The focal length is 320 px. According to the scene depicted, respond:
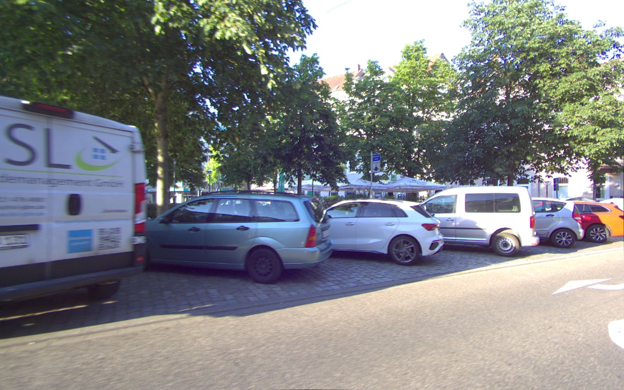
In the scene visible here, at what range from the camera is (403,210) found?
23.3ft

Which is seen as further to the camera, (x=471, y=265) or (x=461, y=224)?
(x=461, y=224)

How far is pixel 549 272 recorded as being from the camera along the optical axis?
661 centimetres

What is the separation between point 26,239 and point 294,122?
563 cm

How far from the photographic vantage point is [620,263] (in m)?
7.75

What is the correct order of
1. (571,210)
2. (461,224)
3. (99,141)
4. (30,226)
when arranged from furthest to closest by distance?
(571,210) → (461,224) → (99,141) → (30,226)

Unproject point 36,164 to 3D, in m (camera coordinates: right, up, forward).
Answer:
(-2.78, 0.32, 3.20)

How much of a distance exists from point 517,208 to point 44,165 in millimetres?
9590

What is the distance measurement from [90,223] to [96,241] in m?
0.20

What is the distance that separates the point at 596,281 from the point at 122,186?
26.4 feet

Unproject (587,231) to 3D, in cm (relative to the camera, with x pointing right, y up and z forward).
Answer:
(1025, -123, 1203)

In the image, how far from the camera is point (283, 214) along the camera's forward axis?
5.34 metres

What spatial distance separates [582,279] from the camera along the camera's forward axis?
611cm

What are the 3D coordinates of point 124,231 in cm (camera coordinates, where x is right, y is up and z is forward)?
(-230, -40, 387)

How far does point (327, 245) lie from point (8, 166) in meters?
4.50

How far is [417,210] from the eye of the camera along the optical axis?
7196mm

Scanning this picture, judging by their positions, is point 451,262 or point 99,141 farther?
point 451,262

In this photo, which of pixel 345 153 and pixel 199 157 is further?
pixel 345 153

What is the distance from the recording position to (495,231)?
28.2ft

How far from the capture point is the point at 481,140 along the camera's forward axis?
14.6 metres

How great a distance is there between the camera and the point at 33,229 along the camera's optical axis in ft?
10.4

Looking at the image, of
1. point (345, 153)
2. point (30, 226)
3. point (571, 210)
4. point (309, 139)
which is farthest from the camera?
point (345, 153)

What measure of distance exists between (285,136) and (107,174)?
1600 cm
